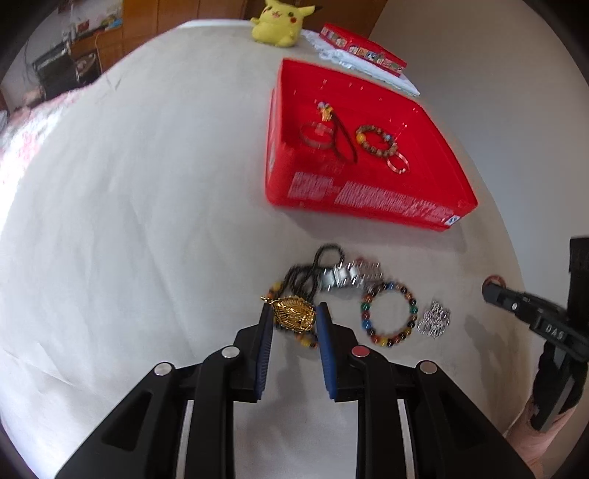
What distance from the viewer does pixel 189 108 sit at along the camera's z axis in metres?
0.23

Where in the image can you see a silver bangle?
(316, 136)

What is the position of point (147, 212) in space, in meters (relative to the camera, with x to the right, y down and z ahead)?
(-0.131, -0.034, 0.168)

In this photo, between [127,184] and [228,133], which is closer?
[127,184]

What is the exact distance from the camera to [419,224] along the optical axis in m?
0.24

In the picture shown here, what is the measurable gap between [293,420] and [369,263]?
0.506ft

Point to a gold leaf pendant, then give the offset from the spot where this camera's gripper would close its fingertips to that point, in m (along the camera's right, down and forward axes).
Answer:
[294,313], offset (0.000, 0.008, 0.022)

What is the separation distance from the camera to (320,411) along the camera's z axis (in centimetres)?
14.1

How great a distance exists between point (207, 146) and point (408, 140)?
32.9 cm

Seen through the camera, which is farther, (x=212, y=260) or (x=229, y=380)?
(x=212, y=260)

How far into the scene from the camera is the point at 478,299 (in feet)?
0.78

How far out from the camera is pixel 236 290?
16.5 cm

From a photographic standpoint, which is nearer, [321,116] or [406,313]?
[406,313]

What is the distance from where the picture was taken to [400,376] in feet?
0.22

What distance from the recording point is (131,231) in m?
0.16

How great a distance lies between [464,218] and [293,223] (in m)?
0.30

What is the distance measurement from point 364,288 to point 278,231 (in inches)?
3.61

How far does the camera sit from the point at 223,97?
0.26 meters

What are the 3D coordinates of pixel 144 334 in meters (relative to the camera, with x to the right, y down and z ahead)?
(-0.110, 0.061, 0.131)
